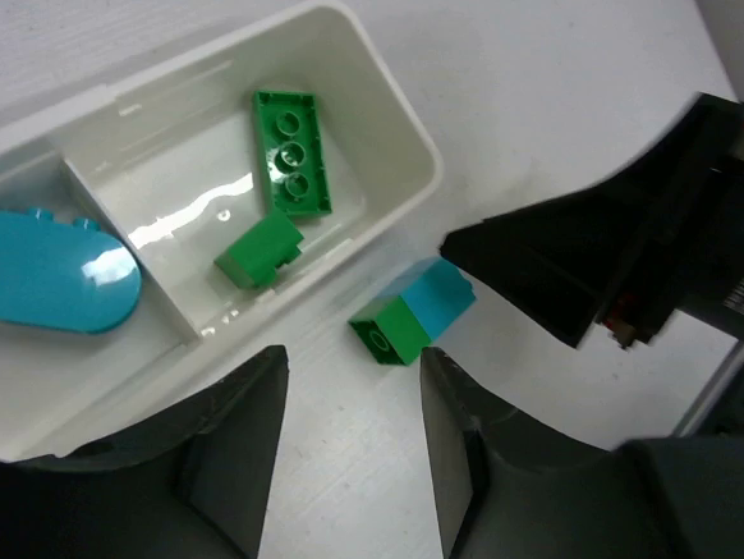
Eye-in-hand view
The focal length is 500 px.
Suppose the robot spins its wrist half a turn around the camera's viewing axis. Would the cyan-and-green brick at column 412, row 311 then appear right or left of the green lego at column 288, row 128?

left

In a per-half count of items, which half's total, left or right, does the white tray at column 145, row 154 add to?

left

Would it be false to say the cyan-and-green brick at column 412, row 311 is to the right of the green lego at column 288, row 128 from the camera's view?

no

